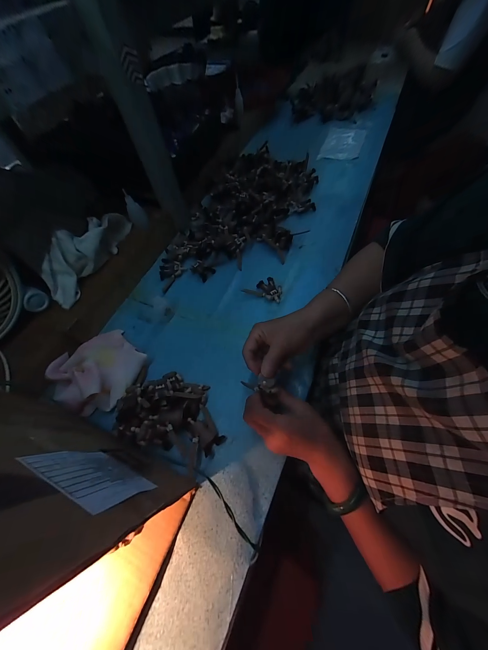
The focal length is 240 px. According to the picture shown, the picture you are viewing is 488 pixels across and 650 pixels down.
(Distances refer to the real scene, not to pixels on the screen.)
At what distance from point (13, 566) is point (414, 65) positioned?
1.690m

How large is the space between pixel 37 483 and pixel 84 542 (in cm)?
6.0

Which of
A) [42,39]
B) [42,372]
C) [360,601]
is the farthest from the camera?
[360,601]

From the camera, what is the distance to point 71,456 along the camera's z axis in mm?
221

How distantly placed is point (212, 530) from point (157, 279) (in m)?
0.463

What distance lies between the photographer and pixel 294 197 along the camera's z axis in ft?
2.097

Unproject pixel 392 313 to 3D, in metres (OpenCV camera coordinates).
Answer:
(0.166, -0.013, 0.268)

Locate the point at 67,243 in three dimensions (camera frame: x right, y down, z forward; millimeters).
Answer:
(-326, -151, 442)

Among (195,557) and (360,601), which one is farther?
(360,601)

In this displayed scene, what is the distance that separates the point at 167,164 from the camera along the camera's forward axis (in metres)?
0.558

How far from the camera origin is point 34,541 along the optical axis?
12.1 cm

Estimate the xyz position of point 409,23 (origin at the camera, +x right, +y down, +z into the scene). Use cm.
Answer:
(75.4, -137.3, 108.9)

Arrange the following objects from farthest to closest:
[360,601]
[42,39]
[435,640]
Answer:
1. [360,601]
2. [42,39]
3. [435,640]

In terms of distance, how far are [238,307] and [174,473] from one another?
1.004ft

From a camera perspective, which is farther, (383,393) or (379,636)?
(379,636)

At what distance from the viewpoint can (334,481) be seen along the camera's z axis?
0.310 metres

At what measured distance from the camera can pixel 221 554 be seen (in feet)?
1.012

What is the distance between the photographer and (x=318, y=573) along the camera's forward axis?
809mm

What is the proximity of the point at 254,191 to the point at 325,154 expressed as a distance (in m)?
0.331

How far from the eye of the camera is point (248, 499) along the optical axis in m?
0.336

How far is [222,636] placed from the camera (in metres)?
0.277

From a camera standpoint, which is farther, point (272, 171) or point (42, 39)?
point (272, 171)

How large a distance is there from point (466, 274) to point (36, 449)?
0.416 meters
